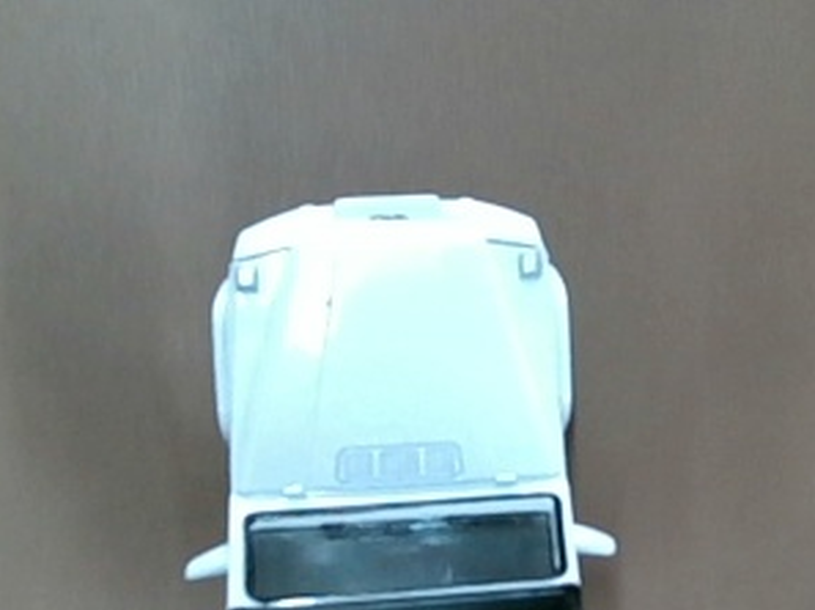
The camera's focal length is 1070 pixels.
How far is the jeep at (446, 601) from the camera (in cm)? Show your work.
Physical size ≈ 4.4 cm
Edges: (229, 601), (577, 601)
Apparent size = 577 − 229 = 348 px
Distance = focal length × physical size / apparent size = 1070 × 4.4 / 348 = 13.5 cm
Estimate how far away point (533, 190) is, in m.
0.177
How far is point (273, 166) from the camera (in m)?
0.172
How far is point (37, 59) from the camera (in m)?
0.167
